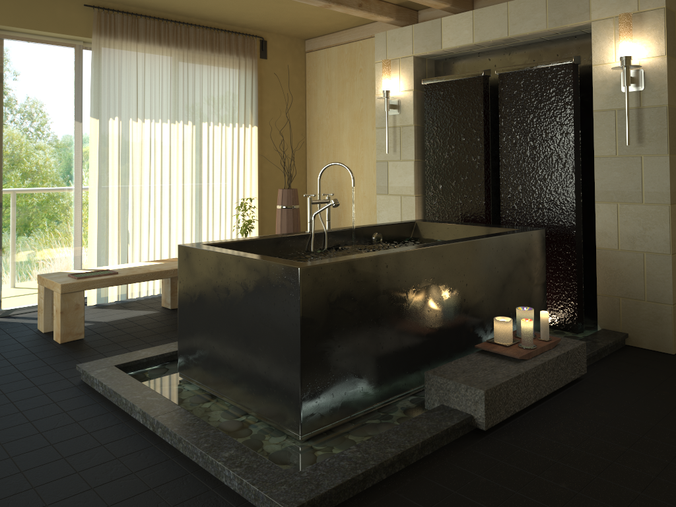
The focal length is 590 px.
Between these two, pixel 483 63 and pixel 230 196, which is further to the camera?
pixel 230 196

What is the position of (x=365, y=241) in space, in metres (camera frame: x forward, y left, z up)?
(4.13, -0.19, 0.02)

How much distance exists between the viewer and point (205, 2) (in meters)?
4.94

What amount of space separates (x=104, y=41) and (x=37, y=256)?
188cm

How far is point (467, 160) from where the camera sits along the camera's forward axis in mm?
4618

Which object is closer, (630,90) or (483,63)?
(630,90)

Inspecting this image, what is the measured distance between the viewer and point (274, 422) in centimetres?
268

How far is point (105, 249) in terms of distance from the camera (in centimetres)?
507

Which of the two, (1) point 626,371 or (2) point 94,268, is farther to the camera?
(2) point 94,268

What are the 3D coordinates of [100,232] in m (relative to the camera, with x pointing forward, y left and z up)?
(5.03, 2.04, 0.10)

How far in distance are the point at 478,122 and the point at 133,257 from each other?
10.4 feet

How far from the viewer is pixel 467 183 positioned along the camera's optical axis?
4.64m

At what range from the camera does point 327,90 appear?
6201 millimetres

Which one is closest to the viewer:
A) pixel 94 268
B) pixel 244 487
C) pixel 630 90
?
pixel 244 487

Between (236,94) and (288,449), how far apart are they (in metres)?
4.12

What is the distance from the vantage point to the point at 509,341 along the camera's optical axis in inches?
123

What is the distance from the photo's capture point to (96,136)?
4.90 m

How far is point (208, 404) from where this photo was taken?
297 cm

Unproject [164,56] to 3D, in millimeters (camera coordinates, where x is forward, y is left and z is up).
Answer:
(5251, 1554, 1688)

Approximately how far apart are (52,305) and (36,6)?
2.33 m

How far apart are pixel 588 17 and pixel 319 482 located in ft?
11.0

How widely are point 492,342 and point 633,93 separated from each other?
6.09ft

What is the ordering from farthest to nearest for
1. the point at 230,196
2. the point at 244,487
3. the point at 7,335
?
1. the point at 230,196
2. the point at 7,335
3. the point at 244,487
